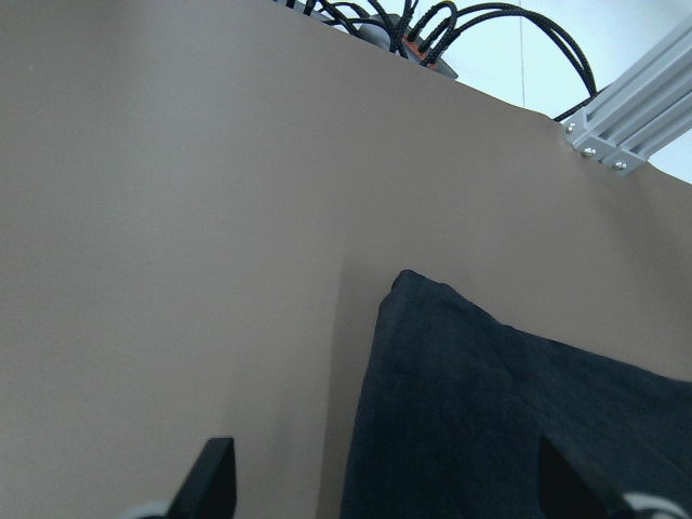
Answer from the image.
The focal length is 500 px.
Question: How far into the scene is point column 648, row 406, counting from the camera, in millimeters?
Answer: Depth: 317 mm.

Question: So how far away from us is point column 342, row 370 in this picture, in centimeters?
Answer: Roughly 25.8 cm.

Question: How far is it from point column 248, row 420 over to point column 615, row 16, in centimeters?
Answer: Roughly 76.9 cm in a straight line.

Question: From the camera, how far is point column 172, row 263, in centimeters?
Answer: 25.2 cm.

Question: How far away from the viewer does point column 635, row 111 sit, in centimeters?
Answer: I'd estimate 36.4 cm.

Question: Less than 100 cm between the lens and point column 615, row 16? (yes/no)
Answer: yes

